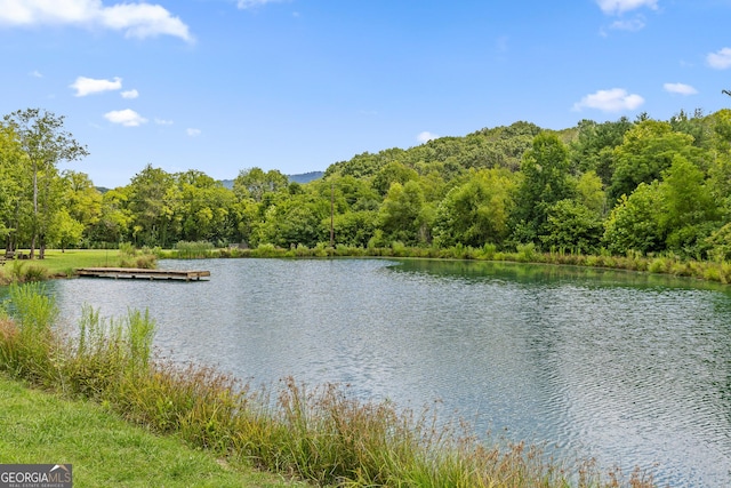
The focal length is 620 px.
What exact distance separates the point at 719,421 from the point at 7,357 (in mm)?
10797

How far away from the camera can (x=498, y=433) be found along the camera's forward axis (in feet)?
28.2

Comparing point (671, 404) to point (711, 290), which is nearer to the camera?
point (671, 404)

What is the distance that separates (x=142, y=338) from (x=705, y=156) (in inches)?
1791

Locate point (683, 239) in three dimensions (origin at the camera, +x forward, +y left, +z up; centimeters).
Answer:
(3747, -1935, 28)

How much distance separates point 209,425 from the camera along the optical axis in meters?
6.68

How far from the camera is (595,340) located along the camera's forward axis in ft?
52.2

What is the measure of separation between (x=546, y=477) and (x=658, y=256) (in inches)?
1462

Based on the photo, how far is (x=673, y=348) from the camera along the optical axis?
14.8 m

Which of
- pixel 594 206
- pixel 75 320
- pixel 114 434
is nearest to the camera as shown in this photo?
pixel 114 434

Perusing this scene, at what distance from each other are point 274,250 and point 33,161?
22.5 meters

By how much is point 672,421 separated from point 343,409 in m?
5.69

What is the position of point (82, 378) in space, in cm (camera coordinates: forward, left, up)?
(839, 385, -184)

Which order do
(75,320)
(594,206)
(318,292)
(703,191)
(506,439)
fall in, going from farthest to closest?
(594,206)
(703,191)
(318,292)
(75,320)
(506,439)

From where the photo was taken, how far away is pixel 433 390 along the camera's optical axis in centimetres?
1080

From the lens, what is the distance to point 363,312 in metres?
20.4

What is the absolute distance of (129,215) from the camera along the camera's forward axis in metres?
66.2

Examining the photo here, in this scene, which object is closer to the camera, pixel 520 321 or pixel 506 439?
pixel 506 439

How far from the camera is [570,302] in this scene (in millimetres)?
23250

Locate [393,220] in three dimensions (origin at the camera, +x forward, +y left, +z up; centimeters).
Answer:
(5966, -271, 232)

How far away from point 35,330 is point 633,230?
129 ft

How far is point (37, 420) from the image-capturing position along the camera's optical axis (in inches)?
263

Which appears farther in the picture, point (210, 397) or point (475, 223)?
point (475, 223)
